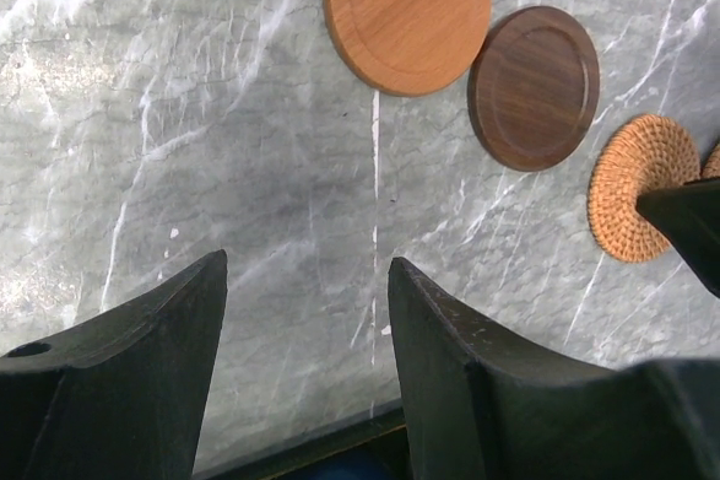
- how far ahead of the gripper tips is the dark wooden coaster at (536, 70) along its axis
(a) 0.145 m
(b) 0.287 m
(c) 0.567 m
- (a)
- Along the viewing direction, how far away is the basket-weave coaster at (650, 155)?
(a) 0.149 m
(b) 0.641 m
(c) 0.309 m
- (c)
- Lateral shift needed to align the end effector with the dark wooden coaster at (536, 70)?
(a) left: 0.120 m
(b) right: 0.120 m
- (b)
